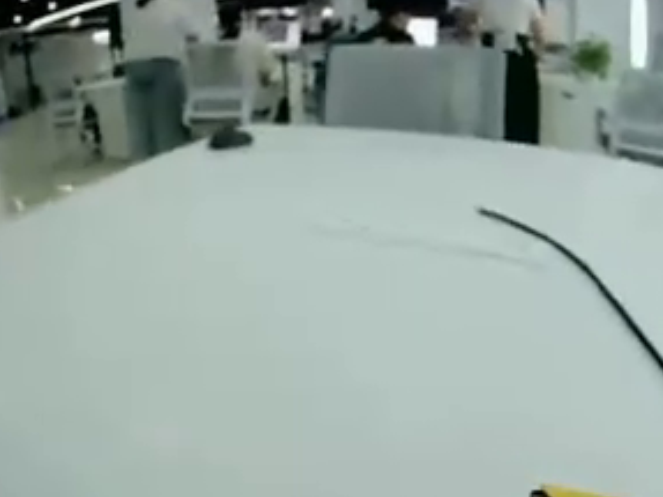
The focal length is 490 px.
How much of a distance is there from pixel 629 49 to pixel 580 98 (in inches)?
95.84

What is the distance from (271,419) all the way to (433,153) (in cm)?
72.8

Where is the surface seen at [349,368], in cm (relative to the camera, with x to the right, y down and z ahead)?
(1.5, 8.4, 33.9)

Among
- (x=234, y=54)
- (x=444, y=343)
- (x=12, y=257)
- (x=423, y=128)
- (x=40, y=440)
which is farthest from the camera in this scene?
(x=234, y=54)

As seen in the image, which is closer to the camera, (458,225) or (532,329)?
(532,329)

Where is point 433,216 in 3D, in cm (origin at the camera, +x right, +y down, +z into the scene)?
(12.9, -4.0, 60.9)

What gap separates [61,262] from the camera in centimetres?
50.8

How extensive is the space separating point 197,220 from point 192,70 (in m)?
2.888

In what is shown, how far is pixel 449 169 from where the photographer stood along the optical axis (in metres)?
0.812

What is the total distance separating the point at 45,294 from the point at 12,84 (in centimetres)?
594.1

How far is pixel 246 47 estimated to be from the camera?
3.006 metres

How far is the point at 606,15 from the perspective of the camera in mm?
4501

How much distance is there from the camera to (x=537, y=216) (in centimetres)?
60.7

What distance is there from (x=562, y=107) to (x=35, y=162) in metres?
4.756

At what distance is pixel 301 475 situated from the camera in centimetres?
24.9

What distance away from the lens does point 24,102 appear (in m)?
4.795

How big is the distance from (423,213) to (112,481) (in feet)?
1.590

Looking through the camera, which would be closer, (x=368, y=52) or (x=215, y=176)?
(x=215, y=176)

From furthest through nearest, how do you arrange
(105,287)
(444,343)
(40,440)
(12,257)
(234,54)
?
(234,54)
(12,257)
(105,287)
(444,343)
(40,440)

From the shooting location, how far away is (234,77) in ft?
9.931

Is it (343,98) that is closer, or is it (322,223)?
(322,223)

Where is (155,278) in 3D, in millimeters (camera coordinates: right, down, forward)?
(-175, 30, 469)

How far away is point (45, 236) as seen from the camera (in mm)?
586
